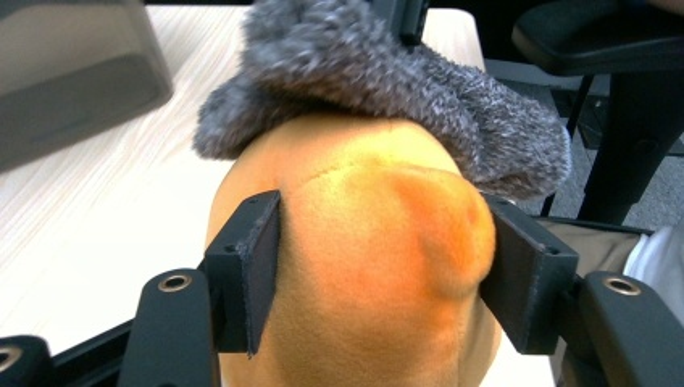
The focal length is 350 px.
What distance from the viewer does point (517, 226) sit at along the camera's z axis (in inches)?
3.16

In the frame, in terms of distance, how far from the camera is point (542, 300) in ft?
0.236

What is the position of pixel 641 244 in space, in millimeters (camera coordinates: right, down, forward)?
(281, 47, 326)

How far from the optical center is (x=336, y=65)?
0.100 metres

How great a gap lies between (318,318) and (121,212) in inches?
8.58

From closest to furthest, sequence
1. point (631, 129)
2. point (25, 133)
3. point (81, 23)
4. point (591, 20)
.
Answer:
point (81, 23) < point (25, 133) < point (591, 20) < point (631, 129)

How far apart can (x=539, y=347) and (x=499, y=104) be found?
0.338ft

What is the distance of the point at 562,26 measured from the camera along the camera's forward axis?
0.291 metres

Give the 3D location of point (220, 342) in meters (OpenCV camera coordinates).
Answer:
(-0.025, 0.030, 0.070)

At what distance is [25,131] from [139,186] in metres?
0.097

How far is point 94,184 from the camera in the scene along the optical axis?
25.7 centimetres

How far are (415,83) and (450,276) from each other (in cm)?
6.9

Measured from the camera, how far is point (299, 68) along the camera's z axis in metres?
0.100

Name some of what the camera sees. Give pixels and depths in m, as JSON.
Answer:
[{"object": "orange toy", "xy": [371, 234], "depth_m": 0.079}]

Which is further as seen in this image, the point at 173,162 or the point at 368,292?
the point at 173,162

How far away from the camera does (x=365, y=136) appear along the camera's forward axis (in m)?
0.107

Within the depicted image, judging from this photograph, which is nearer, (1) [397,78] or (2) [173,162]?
(1) [397,78]

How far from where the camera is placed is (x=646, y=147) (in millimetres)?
364
